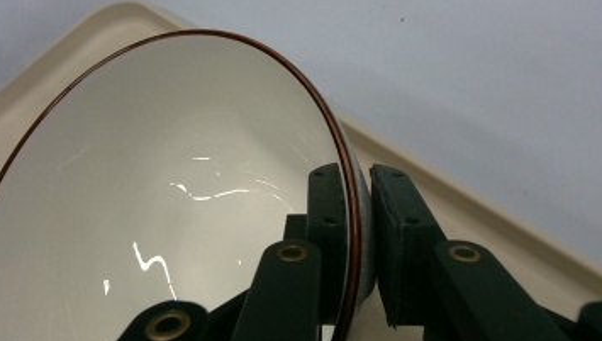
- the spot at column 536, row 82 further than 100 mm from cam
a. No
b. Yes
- b
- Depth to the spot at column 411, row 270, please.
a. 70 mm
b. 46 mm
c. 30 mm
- a
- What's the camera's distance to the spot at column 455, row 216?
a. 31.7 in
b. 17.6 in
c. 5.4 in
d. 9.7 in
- c
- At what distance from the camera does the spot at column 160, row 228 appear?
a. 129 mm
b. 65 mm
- a
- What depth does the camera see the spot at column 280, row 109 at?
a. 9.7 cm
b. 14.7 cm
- a
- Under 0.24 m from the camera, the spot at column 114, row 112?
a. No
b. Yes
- b
